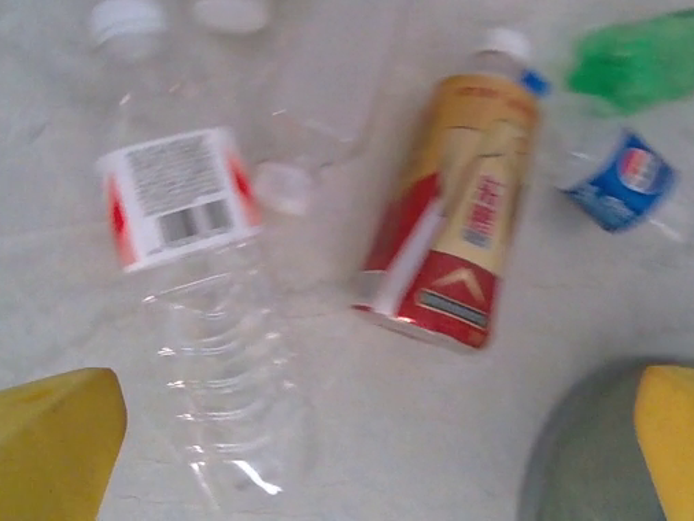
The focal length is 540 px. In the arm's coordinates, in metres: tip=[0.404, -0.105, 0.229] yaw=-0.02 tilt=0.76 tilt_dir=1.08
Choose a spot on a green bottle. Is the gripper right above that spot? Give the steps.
Green bottle: pixel (639, 65)
Spot straight below the gripper: (221, 336)
Offset right in the image ≈ 0.240 m
Offset up in the image ≈ 0.164 m
Image right, in the arm's axes = (cos(yaw), sin(yaw)) = (cos(-0.02), sin(-0.02)) = (1.000, -0.020)
Image up, in the arm's axes = (-sin(yaw), cos(yaw)) = (0.020, 1.000)
Move = offset right * image right + offset up * image up = 0.240 * (1.000, -0.020) + 0.164 * (0.020, 1.000) = (0.243, 0.159) m
Target = tip + move = (0.404, -0.105) + (0.243, 0.159) = (0.647, 0.054) m
Distance to move = sqrt(0.243^2 + 0.159^2) = 0.290 m
Lined up (within 0.02 m)? 0.290 >= 0.02, so no
